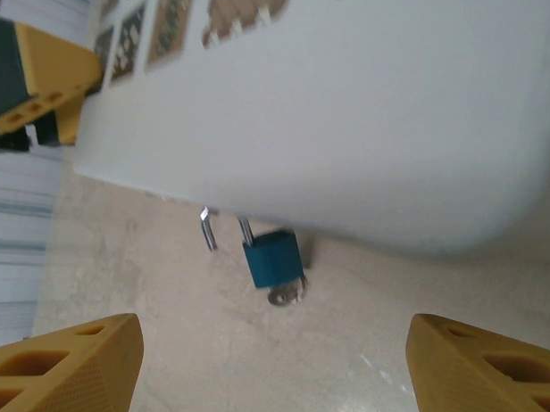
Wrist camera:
**Any idea how far the padlock near x=273, y=257 is from the white box near x=345, y=126, in millimetres? No need to be exact. Return JSON.**
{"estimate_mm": 103}

**The padlock near x=273, y=257 or the white box near x=345, y=126, which one's closer? Return JSON.**
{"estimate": "white box"}

**So how far away from us is the spot at pixel x=52, y=226 in this picture, in millimetres? No need to be exact. Return JSON.**
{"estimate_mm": 628}

**For this image, determine the depth of the spot at pixel x=298, y=357. Use millimetres. No need to be exact. Return JSON.**
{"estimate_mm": 171}

**Give the depth of the spot at pixel x=4, y=237 relative to the camera. Use millimetres. No need to be exact. Return JSON.**
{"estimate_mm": 646}

